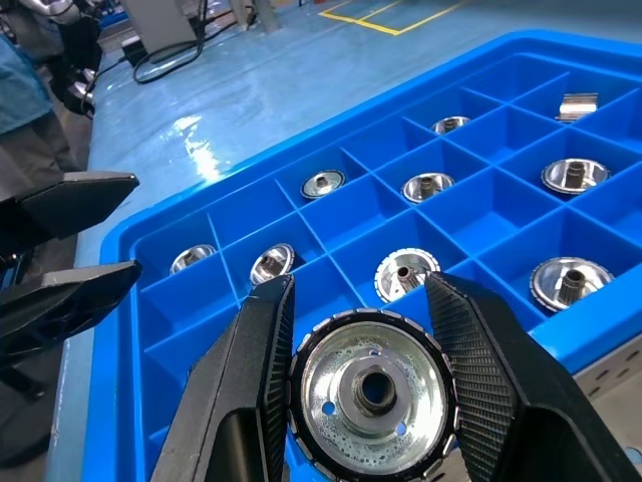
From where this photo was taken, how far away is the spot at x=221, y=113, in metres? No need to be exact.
roughly 0.57m
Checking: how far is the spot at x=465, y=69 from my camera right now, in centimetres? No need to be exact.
roughly 29cm
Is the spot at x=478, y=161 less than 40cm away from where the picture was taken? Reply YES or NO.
YES
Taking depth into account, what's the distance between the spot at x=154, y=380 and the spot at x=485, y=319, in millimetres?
roughly 160mm
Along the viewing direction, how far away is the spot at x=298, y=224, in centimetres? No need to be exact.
roughly 24cm
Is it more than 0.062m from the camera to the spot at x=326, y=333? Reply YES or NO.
YES
